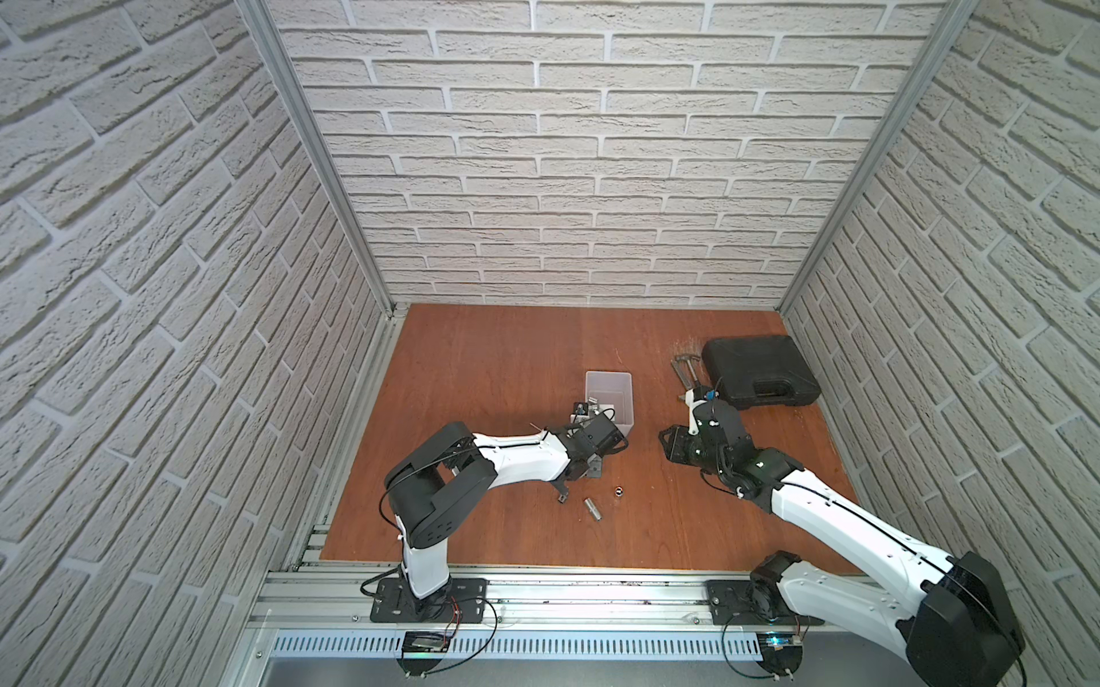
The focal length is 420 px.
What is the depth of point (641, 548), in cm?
82.0
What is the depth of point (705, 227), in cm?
106.6
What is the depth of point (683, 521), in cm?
85.2
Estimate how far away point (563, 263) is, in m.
1.15
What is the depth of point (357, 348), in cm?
110.9
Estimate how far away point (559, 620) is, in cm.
74.2
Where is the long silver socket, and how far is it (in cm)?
(590, 505), 86.0 cm
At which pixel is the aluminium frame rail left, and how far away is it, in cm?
(239, 656), 70.8 cm
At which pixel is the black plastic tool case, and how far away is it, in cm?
(742, 371), 101.4 cm
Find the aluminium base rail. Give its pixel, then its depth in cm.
(616, 616), 74.8 cm
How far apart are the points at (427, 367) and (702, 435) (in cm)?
73.7
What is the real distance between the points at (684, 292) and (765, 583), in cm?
78.2
